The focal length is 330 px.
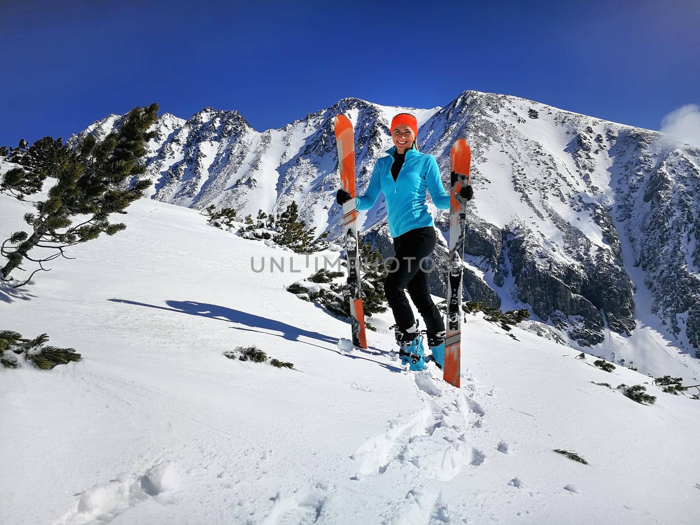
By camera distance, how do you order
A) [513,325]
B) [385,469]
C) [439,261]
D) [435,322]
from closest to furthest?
[385,469], [435,322], [513,325], [439,261]

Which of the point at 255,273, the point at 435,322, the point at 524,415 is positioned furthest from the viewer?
the point at 255,273

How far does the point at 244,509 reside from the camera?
1229 millimetres

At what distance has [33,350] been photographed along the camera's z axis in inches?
67.7

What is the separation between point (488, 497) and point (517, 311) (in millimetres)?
8560

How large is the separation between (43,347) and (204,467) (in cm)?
121

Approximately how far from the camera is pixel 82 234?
3525 mm

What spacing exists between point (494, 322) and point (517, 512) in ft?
21.6

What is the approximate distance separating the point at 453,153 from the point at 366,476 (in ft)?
13.8

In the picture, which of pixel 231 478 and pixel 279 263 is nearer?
pixel 231 478

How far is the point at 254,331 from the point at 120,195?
80.0 inches

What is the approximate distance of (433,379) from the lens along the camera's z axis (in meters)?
3.30

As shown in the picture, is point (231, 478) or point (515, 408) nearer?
point (231, 478)

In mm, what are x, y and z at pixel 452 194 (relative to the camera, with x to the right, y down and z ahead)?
(1323, -871, 4316)

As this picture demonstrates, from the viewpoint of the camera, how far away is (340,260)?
8.55 meters

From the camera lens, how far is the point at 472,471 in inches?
67.5

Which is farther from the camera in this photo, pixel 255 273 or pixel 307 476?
pixel 255 273

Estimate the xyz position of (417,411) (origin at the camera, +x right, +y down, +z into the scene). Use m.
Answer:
(0.48, 1.06, 2.38)

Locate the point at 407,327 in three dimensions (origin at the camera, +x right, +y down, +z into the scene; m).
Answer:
(0.67, 0.76, 3.92)

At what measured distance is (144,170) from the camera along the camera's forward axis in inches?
146

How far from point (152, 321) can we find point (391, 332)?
11.2 ft

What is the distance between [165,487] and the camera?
4.19 feet

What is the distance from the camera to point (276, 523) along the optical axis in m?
1.23
